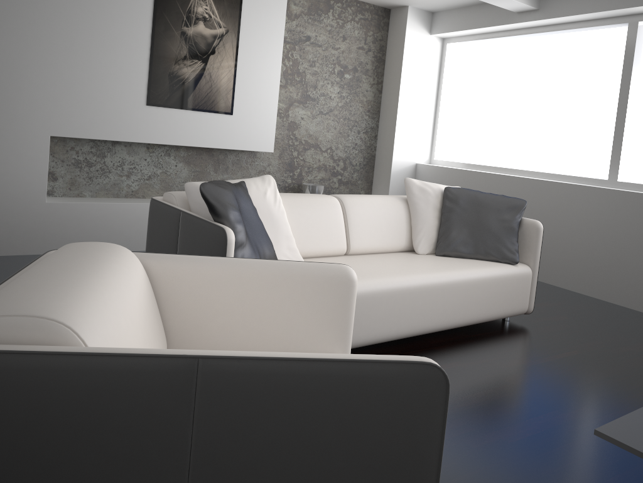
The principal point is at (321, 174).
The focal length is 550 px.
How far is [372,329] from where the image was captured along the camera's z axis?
2.68m

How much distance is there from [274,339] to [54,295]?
78 cm

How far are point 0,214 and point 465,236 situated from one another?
3.19 metres

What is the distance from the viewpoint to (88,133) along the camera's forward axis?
4147mm

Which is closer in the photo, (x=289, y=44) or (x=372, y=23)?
(x=289, y=44)

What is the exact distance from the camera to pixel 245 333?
5.46 ft

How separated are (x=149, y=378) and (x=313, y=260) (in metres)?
2.17

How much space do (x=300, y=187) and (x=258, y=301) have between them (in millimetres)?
3943

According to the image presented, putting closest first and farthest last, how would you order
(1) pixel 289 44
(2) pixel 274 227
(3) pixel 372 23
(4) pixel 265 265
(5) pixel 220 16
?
1. (4) pixel 265 265
2. (2) pixel 274 227
3. (5) pixel 220 16
4. (1) pixel 289 44
5. (3) pixel 372 23

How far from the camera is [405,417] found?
3.31 ft

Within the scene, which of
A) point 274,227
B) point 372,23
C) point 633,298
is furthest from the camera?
point 372,23

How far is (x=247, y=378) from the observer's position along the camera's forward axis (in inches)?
37.6

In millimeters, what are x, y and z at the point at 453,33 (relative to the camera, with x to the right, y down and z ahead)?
(1377, -1478, 5761)

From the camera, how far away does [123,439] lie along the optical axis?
92 centimetres

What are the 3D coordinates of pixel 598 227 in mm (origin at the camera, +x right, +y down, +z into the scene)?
(2191, 413, 4370)

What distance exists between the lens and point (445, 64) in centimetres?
608

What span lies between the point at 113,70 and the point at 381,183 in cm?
300

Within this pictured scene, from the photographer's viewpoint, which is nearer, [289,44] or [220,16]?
[220,16]

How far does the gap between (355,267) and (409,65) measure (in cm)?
343

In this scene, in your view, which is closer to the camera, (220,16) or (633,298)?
(633,298)

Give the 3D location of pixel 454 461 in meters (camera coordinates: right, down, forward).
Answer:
(0.45, 0.97, 1.88)

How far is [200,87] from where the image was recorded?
15.1ft

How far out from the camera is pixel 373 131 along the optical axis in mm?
6045
